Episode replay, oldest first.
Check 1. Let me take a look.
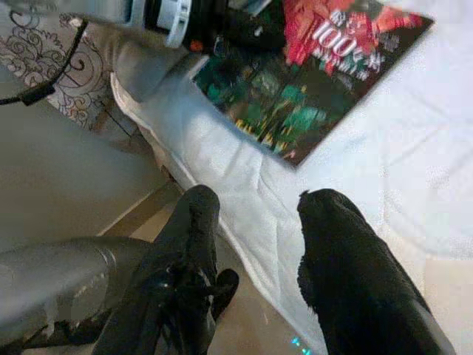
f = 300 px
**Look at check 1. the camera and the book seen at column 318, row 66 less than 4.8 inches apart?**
No

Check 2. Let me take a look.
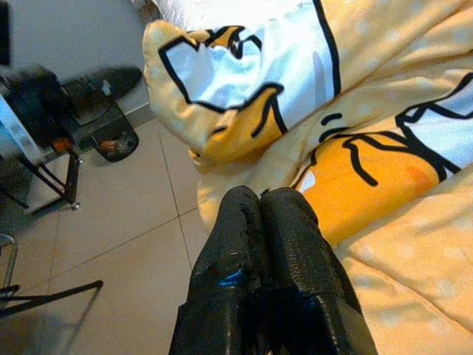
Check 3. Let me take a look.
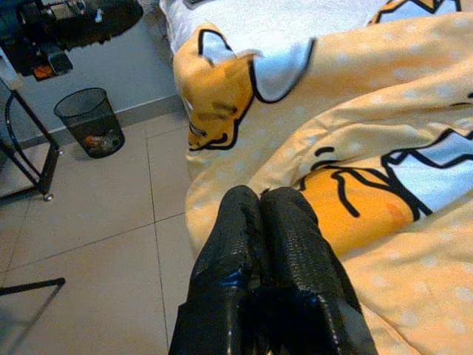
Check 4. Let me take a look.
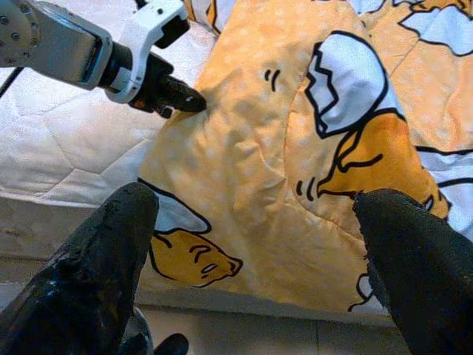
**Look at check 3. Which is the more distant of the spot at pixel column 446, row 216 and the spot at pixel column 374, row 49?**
the spot at pixel column 374, row 49

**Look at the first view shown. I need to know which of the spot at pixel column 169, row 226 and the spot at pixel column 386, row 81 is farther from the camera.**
The spot at pixel column 386, row 81, by depth.

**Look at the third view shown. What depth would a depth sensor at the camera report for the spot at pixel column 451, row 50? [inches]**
About 10.9 inches.

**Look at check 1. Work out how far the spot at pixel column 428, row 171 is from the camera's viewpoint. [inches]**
Looks like 8.9 inches.

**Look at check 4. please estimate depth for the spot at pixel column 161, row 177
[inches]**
14.6 inches or so.

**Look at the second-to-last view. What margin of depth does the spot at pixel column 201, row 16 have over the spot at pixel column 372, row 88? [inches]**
It's 21.1 inches deeper.

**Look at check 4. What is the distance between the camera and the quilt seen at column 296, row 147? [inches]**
Around 13.5 inches.

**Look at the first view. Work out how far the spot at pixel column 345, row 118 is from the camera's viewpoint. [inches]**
About 10.5 inches.

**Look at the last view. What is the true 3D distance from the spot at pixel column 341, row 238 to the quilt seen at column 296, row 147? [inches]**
It comes to 5.1 inches.

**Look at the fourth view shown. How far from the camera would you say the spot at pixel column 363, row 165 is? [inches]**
About 12.9 inches from the camera.

